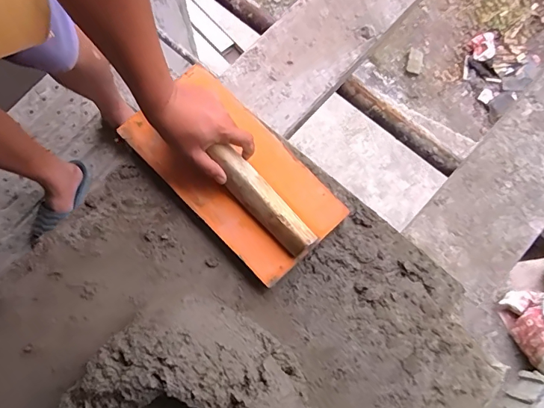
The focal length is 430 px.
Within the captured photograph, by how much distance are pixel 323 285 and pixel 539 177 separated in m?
0.385

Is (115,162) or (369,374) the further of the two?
(115,162)

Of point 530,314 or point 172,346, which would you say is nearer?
point 172,346

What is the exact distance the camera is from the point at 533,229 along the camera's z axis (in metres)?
0.678

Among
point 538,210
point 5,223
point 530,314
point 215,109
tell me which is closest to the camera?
point 215,109

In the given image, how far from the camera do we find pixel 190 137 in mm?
541

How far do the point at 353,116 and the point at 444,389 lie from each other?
2020 millimetres

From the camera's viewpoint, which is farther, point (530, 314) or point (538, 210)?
point (530, 314)

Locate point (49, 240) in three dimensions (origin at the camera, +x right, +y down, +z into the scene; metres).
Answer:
(-0.320, 0.052, 0.594)

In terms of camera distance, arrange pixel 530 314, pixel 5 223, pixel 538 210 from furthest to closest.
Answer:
1. pixel 530 314
2. pixel 5 223
3. pixel 538 210

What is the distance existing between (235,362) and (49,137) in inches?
35.32

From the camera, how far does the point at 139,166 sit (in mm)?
635

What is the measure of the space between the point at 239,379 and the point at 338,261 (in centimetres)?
21.0

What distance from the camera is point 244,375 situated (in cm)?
53.5

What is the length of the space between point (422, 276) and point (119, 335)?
42.1cm

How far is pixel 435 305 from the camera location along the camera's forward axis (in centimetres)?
61.4

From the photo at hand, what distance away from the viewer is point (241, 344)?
55.5 centimetres

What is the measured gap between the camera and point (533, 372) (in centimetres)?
212.1

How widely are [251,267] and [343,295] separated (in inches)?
5.41

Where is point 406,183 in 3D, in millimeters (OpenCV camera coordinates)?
(741, -114, 2414)

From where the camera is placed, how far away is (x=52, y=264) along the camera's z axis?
587mm

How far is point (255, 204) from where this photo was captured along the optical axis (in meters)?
0.587

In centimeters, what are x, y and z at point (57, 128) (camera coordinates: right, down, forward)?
(-58.9, -20.6, 113.1)
